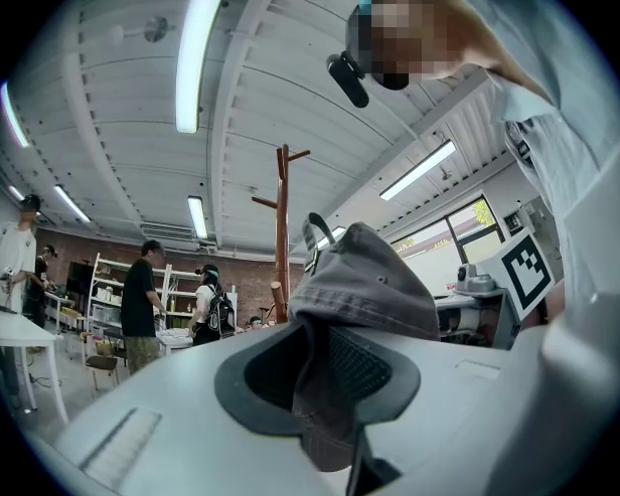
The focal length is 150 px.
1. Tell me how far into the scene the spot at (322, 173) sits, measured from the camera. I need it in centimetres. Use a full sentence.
From where the picture was taken, the spot at (322, 173) is about 202.7 centimetres away.
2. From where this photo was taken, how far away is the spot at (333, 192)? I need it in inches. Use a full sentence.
From the lens, the spot at (333, 192) is about 95.0 inches away.
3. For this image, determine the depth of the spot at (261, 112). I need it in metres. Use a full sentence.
The depth of the spot at (261, 112) is 1.197 metres.
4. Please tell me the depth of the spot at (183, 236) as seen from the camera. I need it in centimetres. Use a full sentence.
The camera is separated from the spot at (183, 236) by 281.5 centimetres.
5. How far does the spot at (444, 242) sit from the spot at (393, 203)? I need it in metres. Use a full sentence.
A string stretched from the spot at (393, 203) to the spot at (444, 242) would measure 1.506 metres.
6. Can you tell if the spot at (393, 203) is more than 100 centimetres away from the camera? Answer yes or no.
yes
